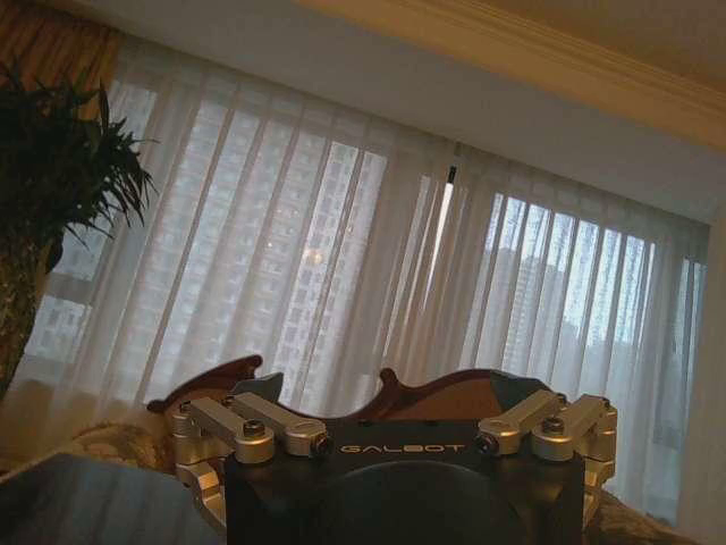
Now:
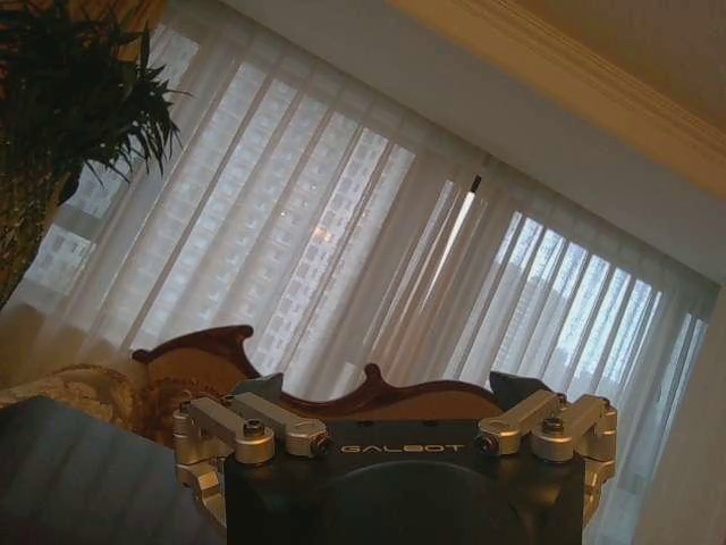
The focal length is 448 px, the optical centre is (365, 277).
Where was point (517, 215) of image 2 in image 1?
[498, 196]
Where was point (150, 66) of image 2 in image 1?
[112, 120]
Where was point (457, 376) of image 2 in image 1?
[473, 365]
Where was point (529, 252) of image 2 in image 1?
[517, 230]
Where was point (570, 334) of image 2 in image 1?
[574, 302]
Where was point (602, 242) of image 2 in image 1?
[586, 206]
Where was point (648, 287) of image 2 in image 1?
[640, 241]
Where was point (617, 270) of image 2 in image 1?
[607, 231]
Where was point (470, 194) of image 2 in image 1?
[448, 186]
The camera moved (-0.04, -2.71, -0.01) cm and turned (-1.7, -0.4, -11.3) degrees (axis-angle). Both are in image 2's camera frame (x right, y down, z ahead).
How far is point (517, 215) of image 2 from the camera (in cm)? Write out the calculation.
Match in image 1: (498, 196)
Lens distortion: small
Without the rotation = (498, 196) rotated by (1.7, 0.4, 11.3) degrees = (517, 210)
Shift in y = 210 − 215 = -5 px, too small to triangulate
Depth by eye ≈ 273.2 cm
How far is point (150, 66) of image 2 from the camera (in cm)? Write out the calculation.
Match in image 1: (112, 120)
Lens distortion: small
Without the rotation = (112, 120) rotated by (1.7, 0.4, 11.3) degrees = (150, 59)
Shift in y = 59 − 66 = -7 px, too small to triangulate
Depth by eye ≈ 235.1 cm
